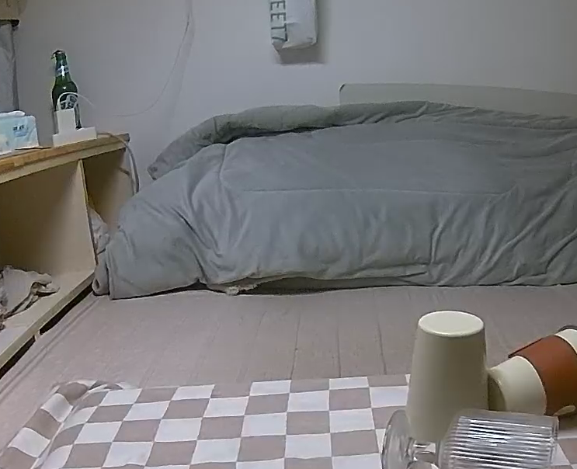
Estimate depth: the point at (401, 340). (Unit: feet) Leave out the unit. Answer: 2.9
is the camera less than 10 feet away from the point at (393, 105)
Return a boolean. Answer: true
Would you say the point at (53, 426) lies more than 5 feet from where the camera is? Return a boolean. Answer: false
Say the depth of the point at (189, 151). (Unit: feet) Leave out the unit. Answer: 4.5
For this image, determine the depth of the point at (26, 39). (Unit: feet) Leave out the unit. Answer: 4.8
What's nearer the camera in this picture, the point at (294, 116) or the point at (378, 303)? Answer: point at (378, 303)
